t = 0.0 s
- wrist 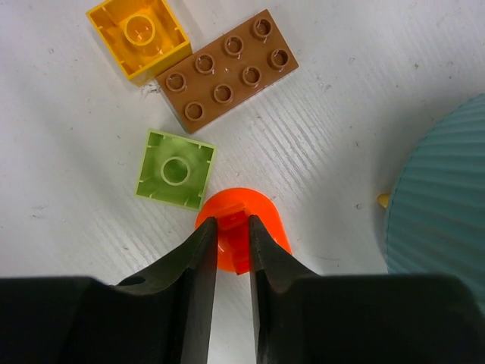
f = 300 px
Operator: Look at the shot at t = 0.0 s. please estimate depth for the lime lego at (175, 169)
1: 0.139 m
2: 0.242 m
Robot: 1
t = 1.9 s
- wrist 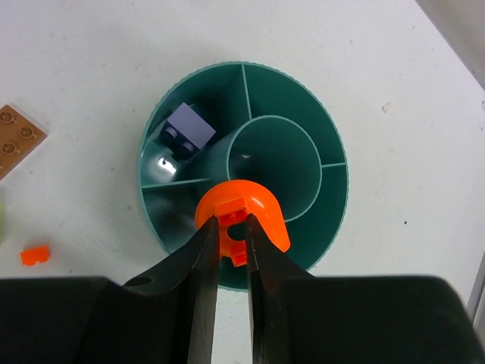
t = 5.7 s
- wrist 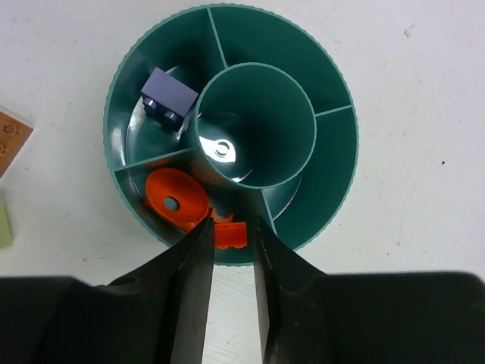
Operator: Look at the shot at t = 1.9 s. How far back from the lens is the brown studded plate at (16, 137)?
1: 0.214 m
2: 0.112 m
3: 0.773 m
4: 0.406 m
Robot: 1
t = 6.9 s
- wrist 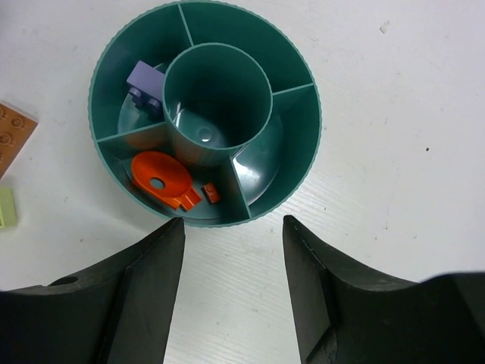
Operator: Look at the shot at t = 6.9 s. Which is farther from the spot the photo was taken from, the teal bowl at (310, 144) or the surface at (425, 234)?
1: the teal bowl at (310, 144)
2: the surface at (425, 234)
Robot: 2
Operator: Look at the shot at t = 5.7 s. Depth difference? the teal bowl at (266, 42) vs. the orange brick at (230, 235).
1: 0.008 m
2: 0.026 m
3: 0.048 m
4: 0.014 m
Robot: 3
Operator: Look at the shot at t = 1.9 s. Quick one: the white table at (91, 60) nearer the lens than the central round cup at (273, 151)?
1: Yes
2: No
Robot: 2
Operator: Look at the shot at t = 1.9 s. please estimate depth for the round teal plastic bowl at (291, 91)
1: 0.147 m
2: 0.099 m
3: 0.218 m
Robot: 3
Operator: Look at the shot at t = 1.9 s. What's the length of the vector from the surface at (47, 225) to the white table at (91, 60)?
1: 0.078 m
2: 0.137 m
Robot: 2
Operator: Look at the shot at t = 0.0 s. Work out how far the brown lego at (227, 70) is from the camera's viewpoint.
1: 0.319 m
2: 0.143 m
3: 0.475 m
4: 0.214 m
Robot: 2
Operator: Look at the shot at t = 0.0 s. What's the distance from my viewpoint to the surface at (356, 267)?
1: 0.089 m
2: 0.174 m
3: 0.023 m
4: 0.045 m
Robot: 2
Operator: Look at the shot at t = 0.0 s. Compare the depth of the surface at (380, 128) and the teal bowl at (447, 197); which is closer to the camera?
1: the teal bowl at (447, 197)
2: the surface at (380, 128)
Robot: 1
